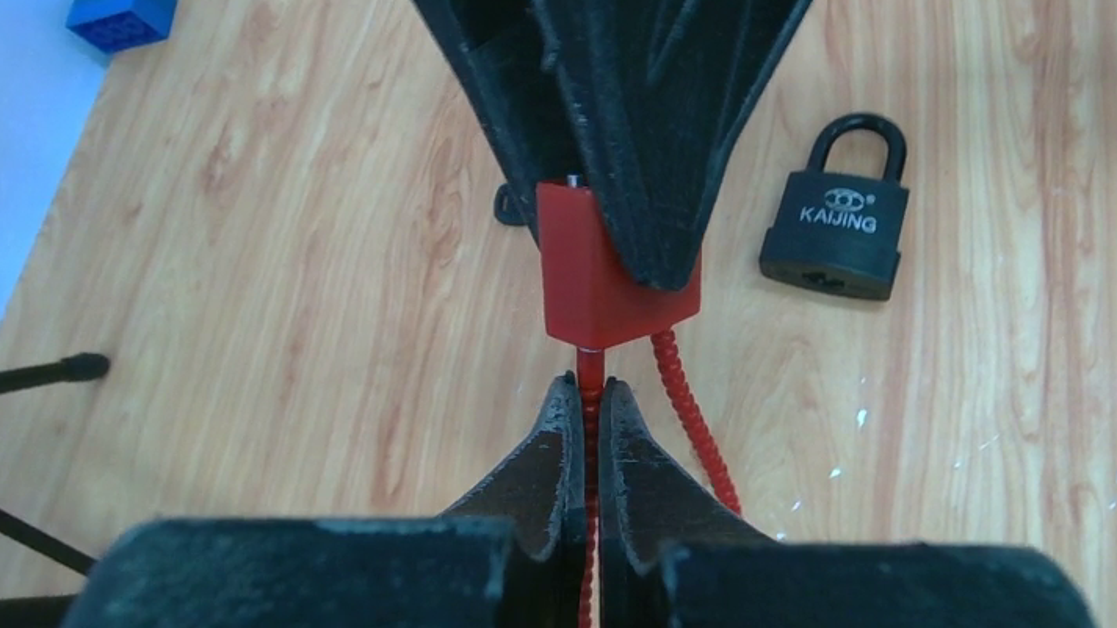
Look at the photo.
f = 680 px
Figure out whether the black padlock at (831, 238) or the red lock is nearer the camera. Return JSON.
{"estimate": "red lock"}

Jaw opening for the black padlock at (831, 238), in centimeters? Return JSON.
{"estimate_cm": 5.1}

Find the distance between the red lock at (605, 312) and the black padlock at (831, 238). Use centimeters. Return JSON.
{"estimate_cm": 19.4}

